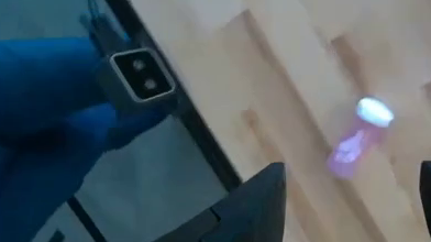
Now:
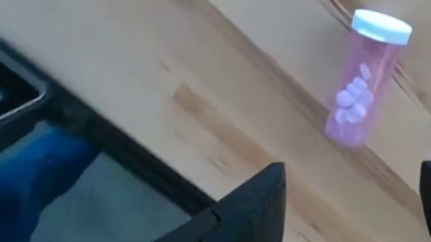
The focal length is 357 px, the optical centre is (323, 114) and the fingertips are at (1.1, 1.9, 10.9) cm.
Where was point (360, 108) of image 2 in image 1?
[352, 155]
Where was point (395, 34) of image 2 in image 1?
[381, 119]
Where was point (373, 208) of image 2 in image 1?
[344, 223]
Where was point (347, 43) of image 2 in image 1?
[355, 114]
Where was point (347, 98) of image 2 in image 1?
[346, 147]
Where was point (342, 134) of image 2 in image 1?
[336, 168]
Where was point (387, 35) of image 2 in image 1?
[375, 119]
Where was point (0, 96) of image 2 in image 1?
[153, 86]
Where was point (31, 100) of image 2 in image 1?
[166, 92]
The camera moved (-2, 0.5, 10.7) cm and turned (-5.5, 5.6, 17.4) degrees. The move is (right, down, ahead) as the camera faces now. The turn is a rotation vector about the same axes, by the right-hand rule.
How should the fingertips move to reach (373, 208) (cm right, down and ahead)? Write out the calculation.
In image 1: (344, 223)
Lens distortion: small
Corrected for the turn = (344, 223) rotated by (5.5, -5.6, -17.4) degrees = (335, 181)
Disparity in x = 335 - 373 = -38 px
Pixels from centre = 335 - 323 = 12 px
Depth = (focal length × move right - pixels from centre × move ahead) / disparity = (357 × (-2) - 12 × 10.7) / (-38) = (-714 - 128.4) / (-38) = -842.4 / (-38) = 22.2 cm
Right of the camera = (x - centre x) × depth / focal length = (373 - 323) × 22.2 / 357 = 3.1 cm
Down from the camera = (y - centre y) × depth / focal length = (208 - 114) × 22.2 / 357 = 5.8 cm
Offset = (right, down, depth) - fingertips = (3.1, 5.8, 22.2) - (1.1, 1.9, 10.9) = (2.0, 3.9, 11.3) cm
Between the fingers? no
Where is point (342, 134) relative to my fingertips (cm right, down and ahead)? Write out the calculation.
In image 1: (336, 168)
Lens distortion: small, but the point shifts too little to triangulate reliably
Depth by eye ≈ 18.4 cm
Right of the camera = (x - centre x) × depth / focal length = (342 - 323) × 18.4 / 357 = 1.0 cm
Down from the camera = (y - centre y) × depth / focal length = (134 - 114) × 18.4 / 357 = 1.0 cm
Offset = (right, down, depth) - fingertips = (1.0, 1.0, 18.4) - (1.1, 1.9, 10.9) = (-0.1, -0.9, 7.5) cm
Between the fingers? no
